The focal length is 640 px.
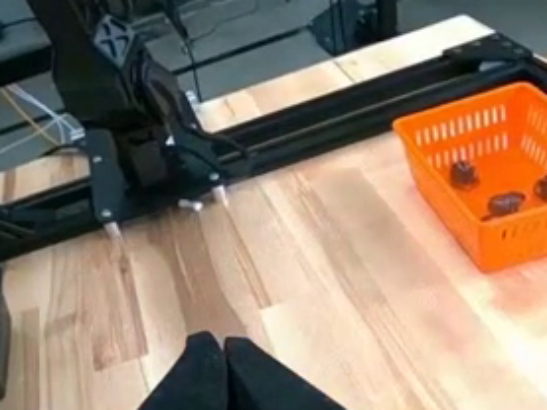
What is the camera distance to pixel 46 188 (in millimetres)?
686

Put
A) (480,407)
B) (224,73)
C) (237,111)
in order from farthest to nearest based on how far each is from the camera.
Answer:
(224,73)
(237,111)
(480,407)

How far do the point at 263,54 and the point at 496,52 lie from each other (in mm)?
2282

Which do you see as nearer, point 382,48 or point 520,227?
point 520,227

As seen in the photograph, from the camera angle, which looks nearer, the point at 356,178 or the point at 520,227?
the point at 520,227

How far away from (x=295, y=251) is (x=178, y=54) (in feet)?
8.90

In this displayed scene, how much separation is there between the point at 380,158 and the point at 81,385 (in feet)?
1.11

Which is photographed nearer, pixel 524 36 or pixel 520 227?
pixel 520 227

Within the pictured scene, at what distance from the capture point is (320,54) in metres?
2.79

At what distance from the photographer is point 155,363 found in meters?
0.46

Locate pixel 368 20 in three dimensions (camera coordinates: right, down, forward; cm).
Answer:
(37.3, -75.8, 280.5)

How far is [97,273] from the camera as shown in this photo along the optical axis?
55.4 cm

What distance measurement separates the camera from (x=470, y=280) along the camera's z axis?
1.559ft

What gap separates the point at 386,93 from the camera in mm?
684

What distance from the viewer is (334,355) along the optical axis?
440 millimetres

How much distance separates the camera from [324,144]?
642mm

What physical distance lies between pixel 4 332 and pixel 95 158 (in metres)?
0.24

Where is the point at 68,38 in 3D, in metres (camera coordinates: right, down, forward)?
(-0.161, -0.131, 0.491)

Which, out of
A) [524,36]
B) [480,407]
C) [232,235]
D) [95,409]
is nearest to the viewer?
[480,407]

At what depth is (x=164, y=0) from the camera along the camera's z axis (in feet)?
10.93

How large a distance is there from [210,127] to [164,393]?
0.66m

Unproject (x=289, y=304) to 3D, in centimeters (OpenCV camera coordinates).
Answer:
(1.0, 7.5, 48.5)
